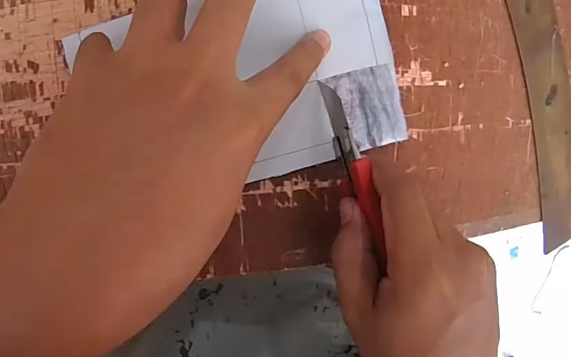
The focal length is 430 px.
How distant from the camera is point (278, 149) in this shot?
23.4 centimetres

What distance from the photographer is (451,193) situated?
10.70 inches

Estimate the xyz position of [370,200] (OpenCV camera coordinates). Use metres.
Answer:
(0.044, 0.011, 0.216)

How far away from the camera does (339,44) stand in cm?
22.3

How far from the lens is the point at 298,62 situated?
0.193m

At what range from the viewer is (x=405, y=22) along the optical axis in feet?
0.757

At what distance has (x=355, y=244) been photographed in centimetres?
21.2

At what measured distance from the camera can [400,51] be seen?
23.6 centimetres

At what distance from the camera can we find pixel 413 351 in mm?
174

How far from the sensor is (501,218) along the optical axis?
287 mm
